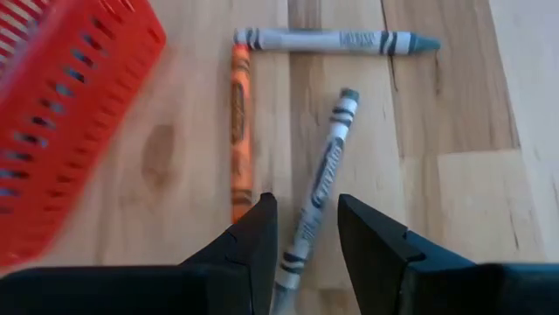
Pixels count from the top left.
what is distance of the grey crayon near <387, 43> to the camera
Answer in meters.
around 0.12 m
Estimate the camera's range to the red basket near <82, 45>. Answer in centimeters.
around 10 cm
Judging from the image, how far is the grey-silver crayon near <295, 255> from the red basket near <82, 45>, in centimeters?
around 11 cm
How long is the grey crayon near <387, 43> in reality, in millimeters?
around 92 mm
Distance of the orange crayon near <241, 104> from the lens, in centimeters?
around 13 cm
